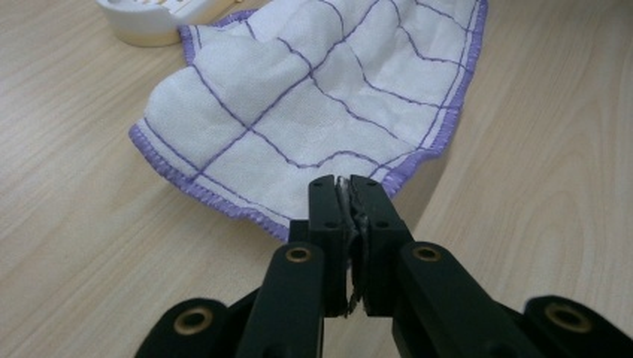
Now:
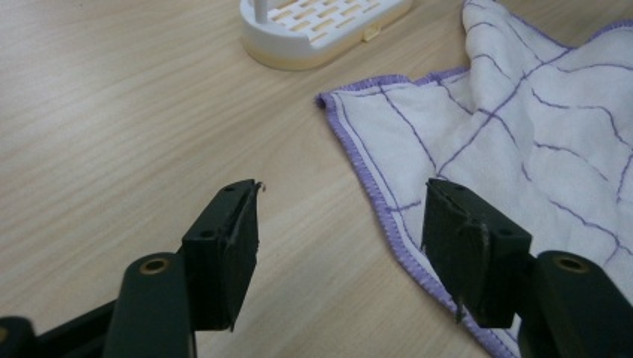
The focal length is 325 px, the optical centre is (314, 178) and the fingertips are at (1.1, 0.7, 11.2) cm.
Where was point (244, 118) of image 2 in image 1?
[118, 100]
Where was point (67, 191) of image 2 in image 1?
out of view
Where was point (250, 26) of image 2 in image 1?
[104, 8]
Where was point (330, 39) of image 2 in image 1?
[195, 5]
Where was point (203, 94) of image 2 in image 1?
[75, 86]
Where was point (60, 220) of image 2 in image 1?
out of view
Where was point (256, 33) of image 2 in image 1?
[113, 14]
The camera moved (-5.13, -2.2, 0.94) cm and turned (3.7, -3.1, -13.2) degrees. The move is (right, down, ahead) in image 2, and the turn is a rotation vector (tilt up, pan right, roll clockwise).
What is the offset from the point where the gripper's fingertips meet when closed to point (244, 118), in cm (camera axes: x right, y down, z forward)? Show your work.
Match in image 1: (118, 100)
Lens distortion: small
Corrected for the turn = (118, 100) rotated by (-3.7, 3.1, 13.2) degrees = (163, 85)
Disparity in x = 163 - 244 = -81 px
Pixels from centre = 163 - 314 = -151 px
Depth = (focal length * move right - pixels from centre * move ahead) / disparity = (325 * (-5.13) - (-151) * 0.94) / (-81) = (-1667.25 - (-141.94)) / (-81) = -1525.31 / (-81) = 18.8 cm
Right of the camera = (x - centre x) * depth / focal length = (244 - 314) * 18.8 / 325 = -4.0 cm
Down from the camera = (y - centre y) * depth / focal length = (118 - 178) * 18.8 / 325 = -3.5 cm
From the fingertips = (right, down, depth) - fingertips = (-4.0, -3.5, 18.8) - (1.1, 0.7, 11.2) = (-5.1, -4.2, 7.6) cm
Between the fingers? no
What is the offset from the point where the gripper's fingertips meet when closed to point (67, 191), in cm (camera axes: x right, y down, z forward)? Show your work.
Match in image 1: out of view, so can't triangulate
Depth by eye ≈ 14.9 cm
Right of the camera ≈ -11.5 cm
Down from the camera ≈ 0.6 cm
From the fingertips = (right, down, depth) - fingertips = (-11.5, 0.6, 14.9) - (1.1, 0.7, 11.2) = (-12.6, -0.1, 3.7) cm
Between the fingers? no
